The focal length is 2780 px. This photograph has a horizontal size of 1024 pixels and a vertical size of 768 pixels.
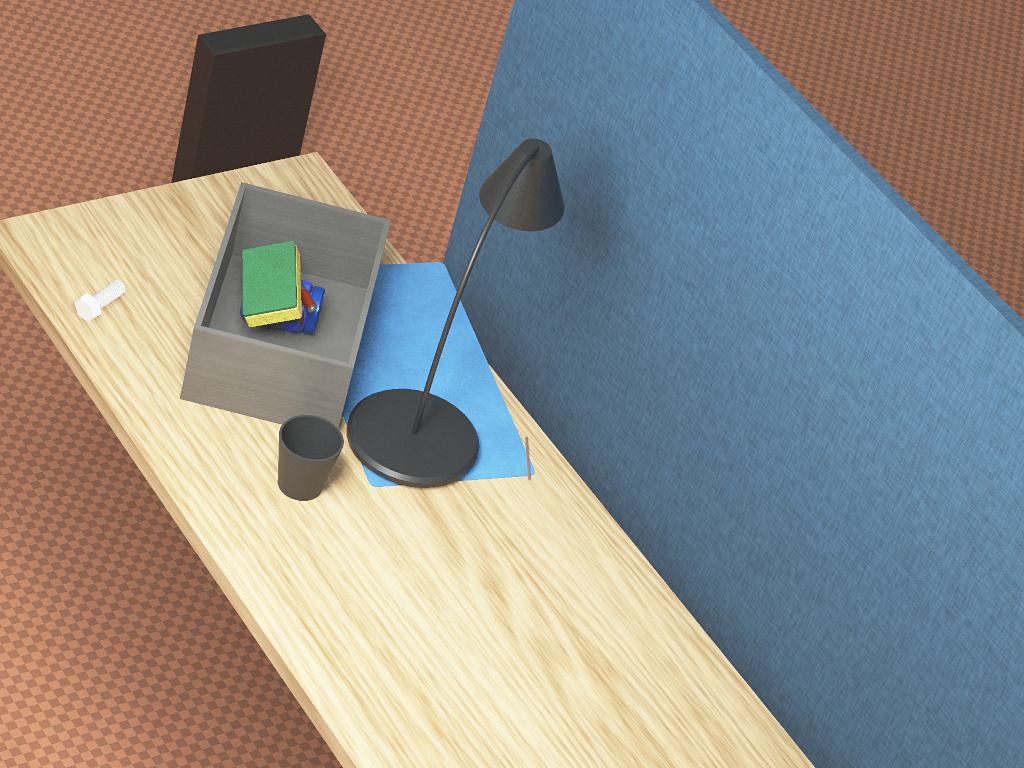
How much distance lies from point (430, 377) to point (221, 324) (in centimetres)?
31.8

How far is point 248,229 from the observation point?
143.73 inches

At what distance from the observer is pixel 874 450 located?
11.445 feet

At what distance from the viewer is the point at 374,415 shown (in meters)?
3.494

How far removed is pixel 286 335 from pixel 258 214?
169mm

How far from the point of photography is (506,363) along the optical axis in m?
4.159

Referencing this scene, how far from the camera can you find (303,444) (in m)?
3.397

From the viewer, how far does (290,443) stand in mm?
3386

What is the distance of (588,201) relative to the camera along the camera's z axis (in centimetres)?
388.3

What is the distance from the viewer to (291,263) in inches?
138.47

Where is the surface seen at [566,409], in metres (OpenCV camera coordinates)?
(0.079, 0.037, 4.052)

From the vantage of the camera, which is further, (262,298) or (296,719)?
(296,719)

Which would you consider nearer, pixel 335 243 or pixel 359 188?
pixel 335 243

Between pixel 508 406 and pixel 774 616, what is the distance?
482mm

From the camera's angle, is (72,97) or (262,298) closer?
(262,298)

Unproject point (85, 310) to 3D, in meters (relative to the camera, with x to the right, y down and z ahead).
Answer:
(-0.539, -0.093, 3.519)

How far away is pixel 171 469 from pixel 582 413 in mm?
829
